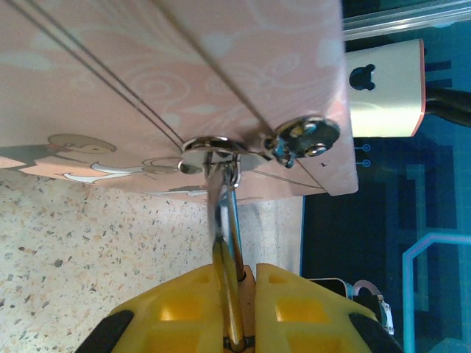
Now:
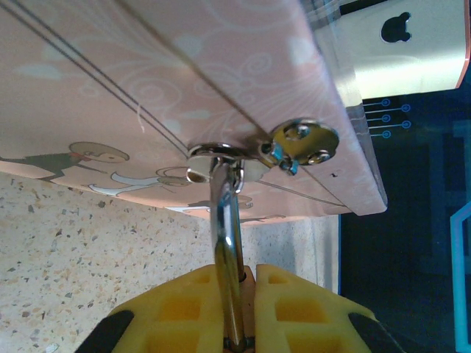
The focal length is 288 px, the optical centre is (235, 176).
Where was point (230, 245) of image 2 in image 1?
moved
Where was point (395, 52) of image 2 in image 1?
[360, 99]
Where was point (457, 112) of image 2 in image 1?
[410, 156]
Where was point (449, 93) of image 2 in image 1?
[405, 139]
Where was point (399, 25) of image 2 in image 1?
[365, 75]
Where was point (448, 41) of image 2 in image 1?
[406, 95]
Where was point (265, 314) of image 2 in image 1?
on the gripper
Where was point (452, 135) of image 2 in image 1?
[406, 177]
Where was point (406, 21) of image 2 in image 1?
[371, 72]
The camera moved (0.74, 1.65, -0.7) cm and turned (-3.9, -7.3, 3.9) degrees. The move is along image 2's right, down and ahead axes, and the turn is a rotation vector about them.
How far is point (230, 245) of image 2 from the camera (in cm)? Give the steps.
Same point in image 1: it moved, so can't triangulate
Estimated depth ~ 6.4 cm
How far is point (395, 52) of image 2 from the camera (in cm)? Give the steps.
Same point in image 1: (360, 99)
Lens distortion: small
With the camera's turn undone = (360, 99) rotated by (3.9, 7.3, -3.9) degrees = (403, 61)
Disparity in y = 61 - 52 = 9 px, too small to triangulate
Estimated depth ~ 42.0 cm
